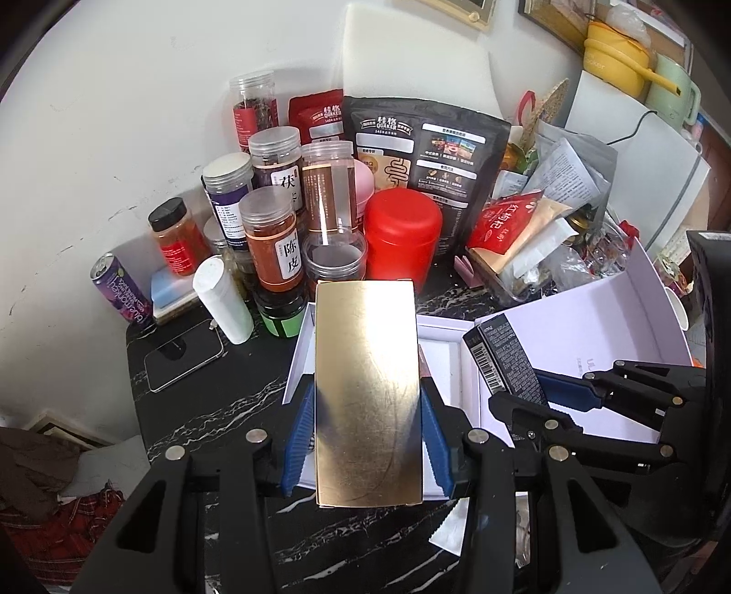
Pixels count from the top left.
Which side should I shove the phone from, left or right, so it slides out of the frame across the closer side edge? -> right
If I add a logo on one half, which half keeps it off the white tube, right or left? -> right
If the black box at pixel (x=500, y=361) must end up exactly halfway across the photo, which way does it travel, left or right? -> left
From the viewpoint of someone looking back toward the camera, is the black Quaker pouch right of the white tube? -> no
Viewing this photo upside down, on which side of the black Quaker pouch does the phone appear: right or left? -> right
